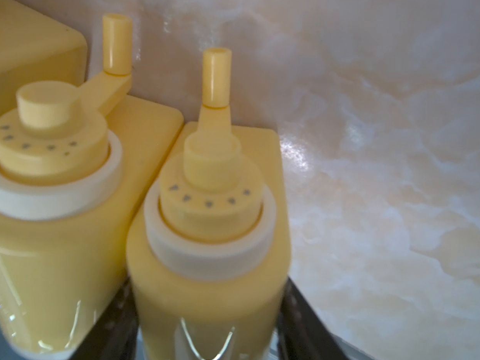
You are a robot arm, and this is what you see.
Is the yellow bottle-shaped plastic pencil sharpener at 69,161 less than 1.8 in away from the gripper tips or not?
no
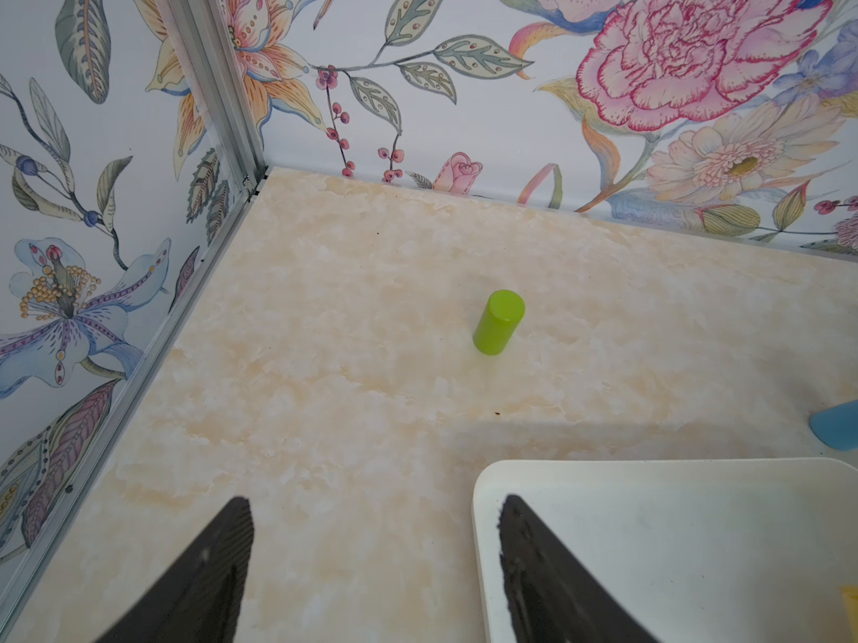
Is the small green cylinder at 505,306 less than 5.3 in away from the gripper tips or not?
no
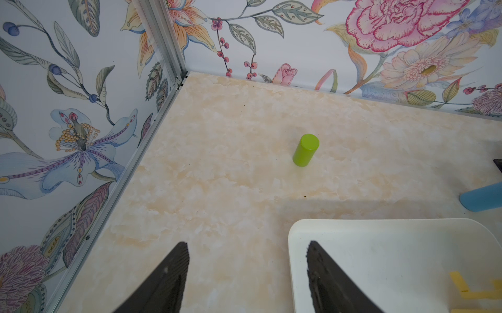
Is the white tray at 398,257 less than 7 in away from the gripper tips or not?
no
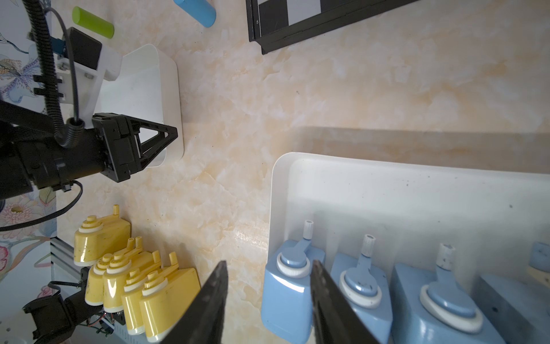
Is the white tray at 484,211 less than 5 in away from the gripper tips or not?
no
